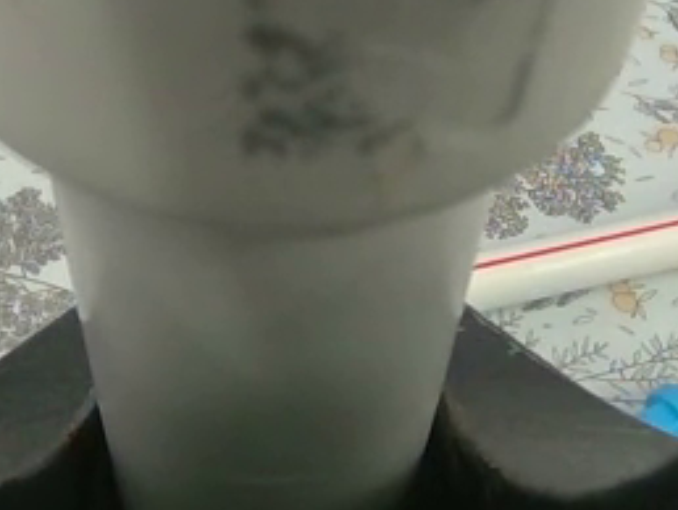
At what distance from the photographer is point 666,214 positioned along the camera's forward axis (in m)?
0.483

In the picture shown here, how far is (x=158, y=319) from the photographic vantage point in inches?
2.65

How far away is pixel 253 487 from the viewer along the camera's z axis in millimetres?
80

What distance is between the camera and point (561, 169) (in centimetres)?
50.4

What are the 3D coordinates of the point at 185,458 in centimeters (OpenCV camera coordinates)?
(-1.1, 1.5, 7.8)

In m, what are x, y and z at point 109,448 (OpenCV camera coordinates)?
(-0.017, 0.014, 0.077)

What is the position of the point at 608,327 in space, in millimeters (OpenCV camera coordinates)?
(114, 30, 453)

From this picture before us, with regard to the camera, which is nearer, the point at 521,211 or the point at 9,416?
the point at 9,416

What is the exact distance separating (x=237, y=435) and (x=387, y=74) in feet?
0.109

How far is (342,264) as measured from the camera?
0.062 m

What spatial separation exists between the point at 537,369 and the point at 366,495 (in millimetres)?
21

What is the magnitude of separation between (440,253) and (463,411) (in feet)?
0.074

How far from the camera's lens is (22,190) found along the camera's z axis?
0.481 metres

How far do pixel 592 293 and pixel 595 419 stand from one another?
1.286ft

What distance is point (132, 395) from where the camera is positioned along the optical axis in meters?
0.076

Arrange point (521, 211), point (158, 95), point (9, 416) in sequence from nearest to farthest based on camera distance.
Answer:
point (158, 95), point (9, 416), point (521, 211)

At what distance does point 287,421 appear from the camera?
0.074 metres

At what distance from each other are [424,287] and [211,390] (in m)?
0.016

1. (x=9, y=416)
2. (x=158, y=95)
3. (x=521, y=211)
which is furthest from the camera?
(x=521, y=211)

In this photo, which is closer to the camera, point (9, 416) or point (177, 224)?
point (177, 224)

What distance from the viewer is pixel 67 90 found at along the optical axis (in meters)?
0.053

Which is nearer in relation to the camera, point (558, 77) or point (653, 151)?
point (558, 77)
